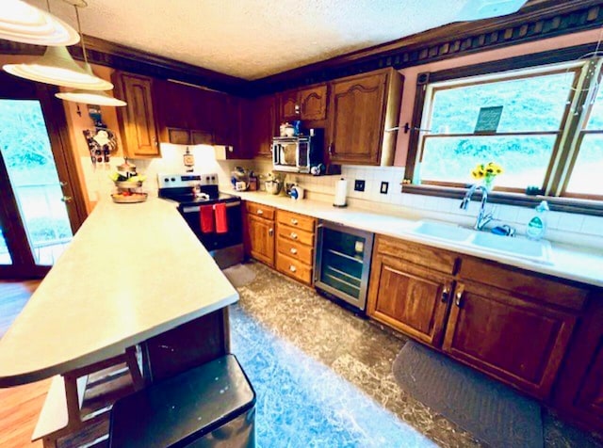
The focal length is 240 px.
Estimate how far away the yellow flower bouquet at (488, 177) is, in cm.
187.2
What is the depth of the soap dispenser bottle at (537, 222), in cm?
175.1
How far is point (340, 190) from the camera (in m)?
2.721
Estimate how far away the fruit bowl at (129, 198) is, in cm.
251.8
